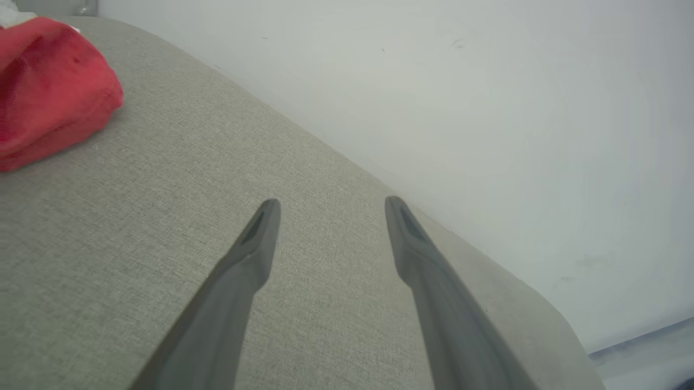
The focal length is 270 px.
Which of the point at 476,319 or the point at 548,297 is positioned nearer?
the point at 476,319

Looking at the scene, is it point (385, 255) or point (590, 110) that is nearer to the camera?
point (385, 255)

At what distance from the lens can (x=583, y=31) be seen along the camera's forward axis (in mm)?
452

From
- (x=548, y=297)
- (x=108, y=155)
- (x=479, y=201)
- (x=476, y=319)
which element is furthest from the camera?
(x=548, y=297)

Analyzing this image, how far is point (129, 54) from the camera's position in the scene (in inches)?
12.18

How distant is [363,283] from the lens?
0.873 feet

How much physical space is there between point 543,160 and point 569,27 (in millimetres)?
272

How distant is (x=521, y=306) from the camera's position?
0.442 metres

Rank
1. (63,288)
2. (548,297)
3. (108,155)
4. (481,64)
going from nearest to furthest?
(63,288) < (108,155) < (481,64) < (548,297)

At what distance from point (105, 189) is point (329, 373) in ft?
0.695

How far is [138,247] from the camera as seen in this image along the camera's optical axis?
0.574 feet

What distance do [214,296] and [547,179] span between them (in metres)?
0.756

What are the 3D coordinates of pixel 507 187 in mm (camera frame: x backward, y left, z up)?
(-642, -395, -4)

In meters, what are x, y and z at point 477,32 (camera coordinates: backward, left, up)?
(-0.479, -0.242, 0.283)

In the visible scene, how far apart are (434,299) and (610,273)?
1078 mm

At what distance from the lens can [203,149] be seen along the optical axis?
26.5cm

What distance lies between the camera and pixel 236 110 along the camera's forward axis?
357 mm

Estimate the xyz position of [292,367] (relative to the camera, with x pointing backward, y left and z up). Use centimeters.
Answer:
(-18.2, 3.7, -12.7)

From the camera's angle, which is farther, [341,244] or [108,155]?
[341,244]

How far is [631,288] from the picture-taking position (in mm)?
793

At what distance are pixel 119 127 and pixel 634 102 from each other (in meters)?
0.839

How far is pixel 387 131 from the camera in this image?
59.9 centimetres

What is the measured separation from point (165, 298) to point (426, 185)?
0.594 meters
